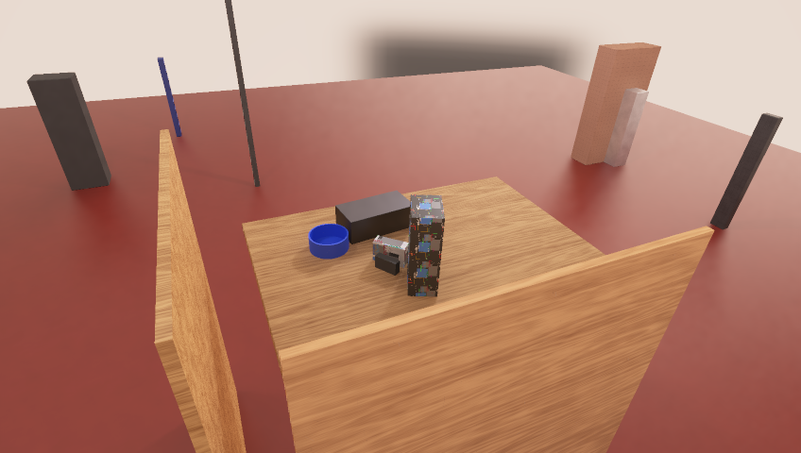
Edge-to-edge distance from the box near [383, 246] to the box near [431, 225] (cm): 1.0 cm
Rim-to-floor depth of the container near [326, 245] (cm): 4.2 cm
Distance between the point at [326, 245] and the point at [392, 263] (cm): 19.1 cm
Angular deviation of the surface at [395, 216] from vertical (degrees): 1 deg
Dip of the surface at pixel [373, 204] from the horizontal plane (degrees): 0 deg
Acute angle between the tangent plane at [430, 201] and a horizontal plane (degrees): 0 deg
